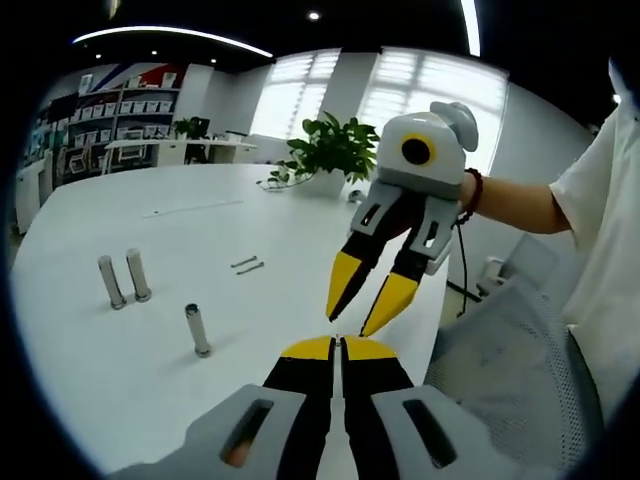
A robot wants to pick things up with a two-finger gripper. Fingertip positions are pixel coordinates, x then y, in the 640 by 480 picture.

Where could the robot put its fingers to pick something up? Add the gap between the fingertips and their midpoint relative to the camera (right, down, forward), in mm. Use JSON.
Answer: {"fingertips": [[170, 326], [226, 334]], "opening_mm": 57, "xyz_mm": [-124, 79, 149]}

